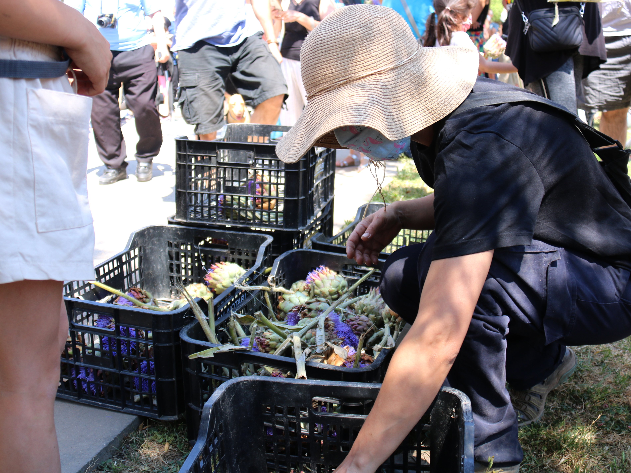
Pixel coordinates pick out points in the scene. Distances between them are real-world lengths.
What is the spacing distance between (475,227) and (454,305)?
18cm

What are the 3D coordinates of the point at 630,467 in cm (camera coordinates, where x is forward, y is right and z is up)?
(174, 96, -71)

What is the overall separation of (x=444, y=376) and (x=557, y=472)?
76 cm

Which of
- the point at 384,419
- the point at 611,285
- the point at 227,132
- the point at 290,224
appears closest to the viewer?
the point at 384,419

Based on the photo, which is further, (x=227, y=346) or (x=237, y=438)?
(x=227, y=346)

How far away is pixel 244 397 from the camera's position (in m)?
1.36

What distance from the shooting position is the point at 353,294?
235 cm

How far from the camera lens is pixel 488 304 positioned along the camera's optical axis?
5.02ft

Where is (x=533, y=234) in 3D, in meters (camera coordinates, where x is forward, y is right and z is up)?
(1.49, 0.57, 0.01)

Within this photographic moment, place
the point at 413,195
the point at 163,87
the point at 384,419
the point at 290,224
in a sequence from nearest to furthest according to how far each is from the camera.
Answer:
the point at 384,419 < the point at 290,224 < the point at 413,195 < the point at 163,87

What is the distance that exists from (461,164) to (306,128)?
0.42 metres

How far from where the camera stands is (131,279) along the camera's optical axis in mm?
2564

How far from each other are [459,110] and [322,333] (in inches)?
32.8

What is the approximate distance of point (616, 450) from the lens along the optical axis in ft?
6.02

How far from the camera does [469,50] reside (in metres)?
1.59

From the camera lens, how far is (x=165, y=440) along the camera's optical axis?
1908mm

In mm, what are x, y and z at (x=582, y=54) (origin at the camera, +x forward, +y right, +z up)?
(3572, 1673, 1142)

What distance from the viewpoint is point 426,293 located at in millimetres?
1300

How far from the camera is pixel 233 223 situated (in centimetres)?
274

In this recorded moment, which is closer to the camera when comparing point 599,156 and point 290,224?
point 599,156

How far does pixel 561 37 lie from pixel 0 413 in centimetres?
329

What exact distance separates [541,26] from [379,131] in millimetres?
2525

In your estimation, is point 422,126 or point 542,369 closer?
point 422,126
